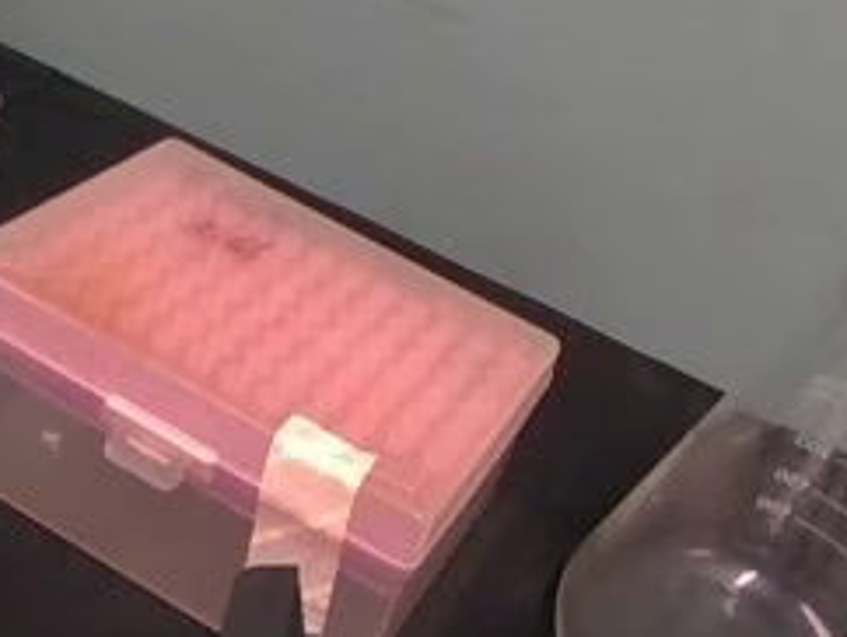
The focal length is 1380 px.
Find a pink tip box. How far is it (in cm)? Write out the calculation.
Location: (141, 330)
Edges: (111, 564), (317, 214)
Apparent size = sqrt((317 - 111)^2 + (564 - 214)^2) = 406 px
Actual size: about 9.4 cm
Distance = focal length * actual size / apparent size = 1380 * 9.4 / 406 = 32.0 cm
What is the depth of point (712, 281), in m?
0.714
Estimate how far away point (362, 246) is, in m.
0.342
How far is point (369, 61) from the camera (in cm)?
73.9
